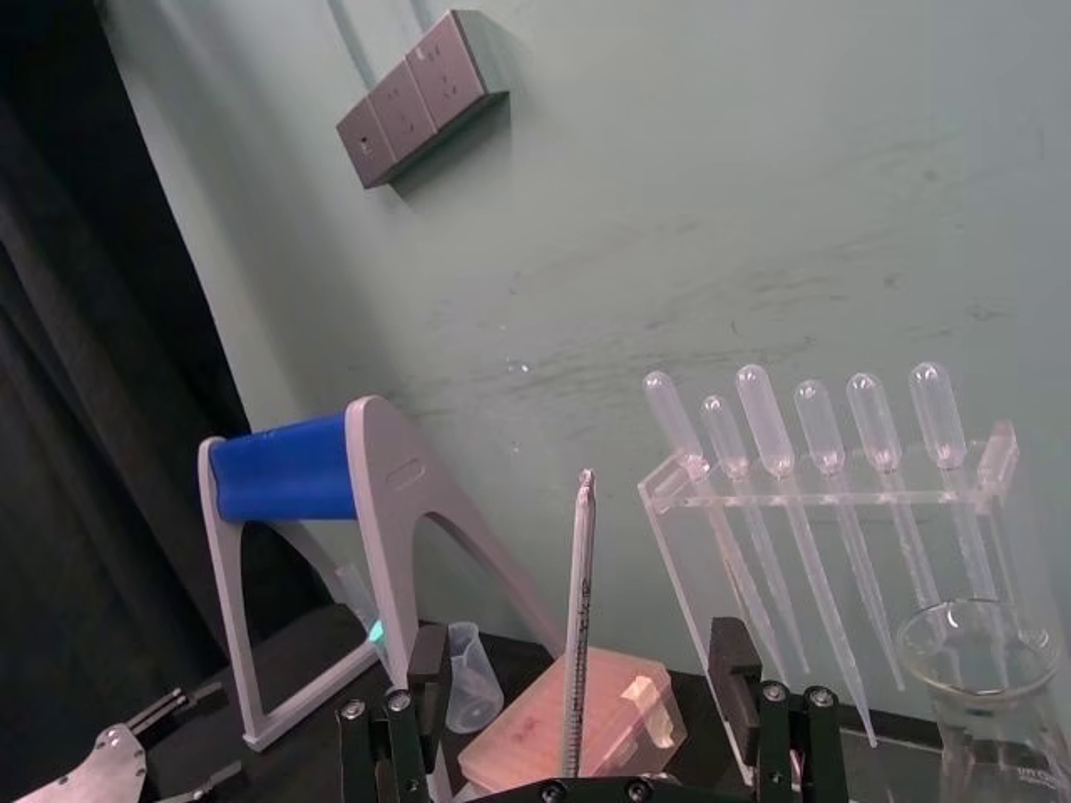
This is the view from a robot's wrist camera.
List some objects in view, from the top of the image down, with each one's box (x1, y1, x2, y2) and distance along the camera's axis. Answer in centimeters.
- black curtain: [0, 0, 325, 800]; 87.7 cm
- grey power outlet: [407, 12, 489, 129]; 68.0 cm
- grey power outlet: [368, 60, 437, 161]; 74.9 cm
- grey power outlet: [336, 97, 398, 187]; 80.8 cm
- clear plastic pipette: [910, 363, 996, 599]; 24.6 cm
- clear plastic pipette: [736, 365, 877, 748]; 29.7 cm
- clear plastic pipette: [644, 371, 787, 678]; 31.8 cm
- clear plastic pipette: [847, 373, 939, 609]; 27.1 cm
- clear plastic pipette: [795, 380, 904, 691]; 27.9 cm
- clear plastic pipette: [701, 395, 810, 674]; 32.0 cm
- clear acrylic rack: [639, 420, 1066, 801]; 32.8 cm
- glass beaker: [897, 599, 1071, 803]; 20.2 cm
- clear plastic cup: [445, 622, 504, 734]; 52.0 cm

